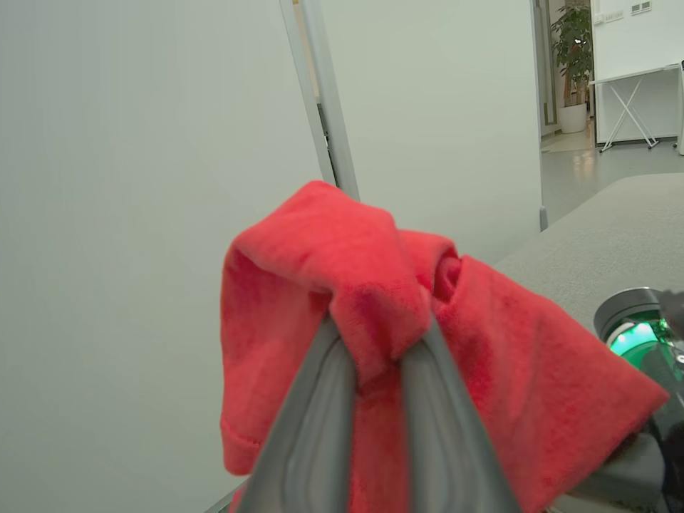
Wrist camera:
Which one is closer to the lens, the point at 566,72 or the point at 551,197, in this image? point at 551,197
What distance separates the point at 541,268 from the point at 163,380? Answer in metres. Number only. 0.658
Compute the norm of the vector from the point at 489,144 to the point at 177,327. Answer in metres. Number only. 0.942
